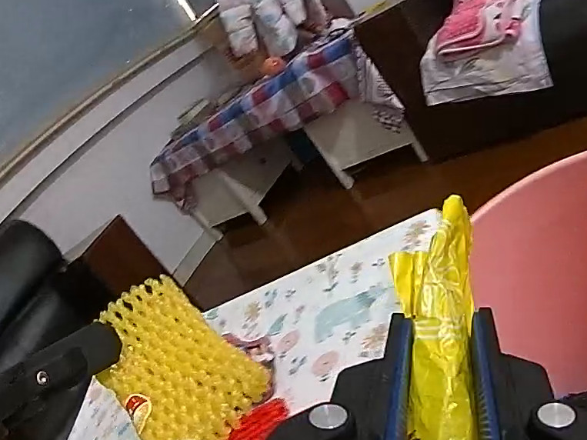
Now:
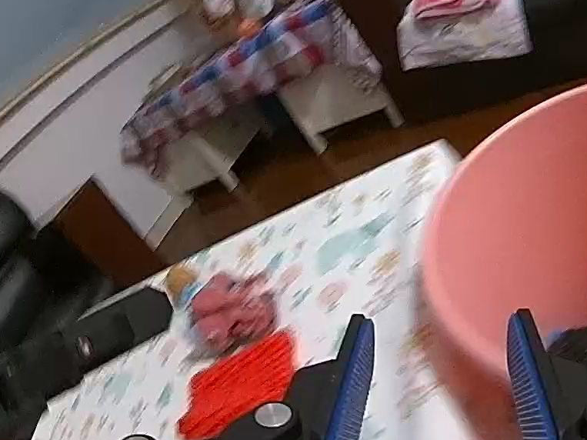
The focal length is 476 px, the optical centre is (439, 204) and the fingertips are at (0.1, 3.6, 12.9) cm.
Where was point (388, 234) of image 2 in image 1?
[381, 304]
